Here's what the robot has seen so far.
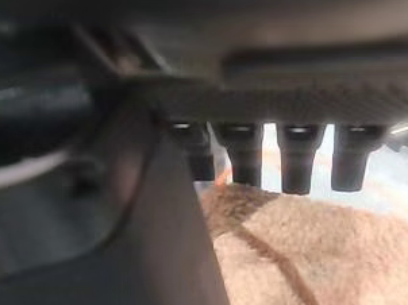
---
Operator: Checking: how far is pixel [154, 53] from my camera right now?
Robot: 2.4 inches
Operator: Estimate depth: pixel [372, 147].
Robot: 4.4 inches
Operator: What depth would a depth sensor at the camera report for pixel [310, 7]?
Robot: 2.1 inches
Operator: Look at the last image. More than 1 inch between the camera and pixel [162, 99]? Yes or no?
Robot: yes
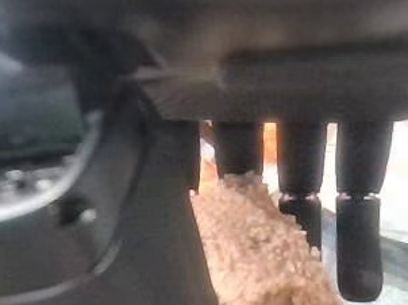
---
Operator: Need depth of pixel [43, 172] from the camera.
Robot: 2.1 inches
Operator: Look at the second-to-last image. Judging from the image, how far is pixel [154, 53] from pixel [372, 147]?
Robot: 2.9 inches
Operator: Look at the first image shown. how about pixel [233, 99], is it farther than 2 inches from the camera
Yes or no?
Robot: yes
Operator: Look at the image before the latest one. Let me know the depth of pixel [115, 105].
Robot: 2.3 inches
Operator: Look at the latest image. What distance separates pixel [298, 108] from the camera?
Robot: 2.9 inches
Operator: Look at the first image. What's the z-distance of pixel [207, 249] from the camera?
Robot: 2.7 inches
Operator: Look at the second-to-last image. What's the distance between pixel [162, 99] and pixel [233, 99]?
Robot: 0.5 inches
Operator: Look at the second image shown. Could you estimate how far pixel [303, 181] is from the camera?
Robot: 5.5 inches
